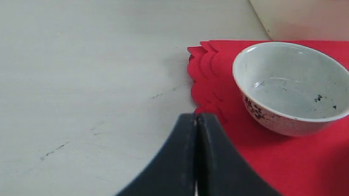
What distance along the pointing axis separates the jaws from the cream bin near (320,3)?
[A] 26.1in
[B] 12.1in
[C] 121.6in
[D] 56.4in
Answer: B
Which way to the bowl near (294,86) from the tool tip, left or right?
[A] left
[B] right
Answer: B
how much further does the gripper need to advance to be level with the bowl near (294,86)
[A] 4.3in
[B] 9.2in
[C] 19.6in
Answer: B
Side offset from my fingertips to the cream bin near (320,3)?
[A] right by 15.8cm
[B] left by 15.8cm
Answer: A
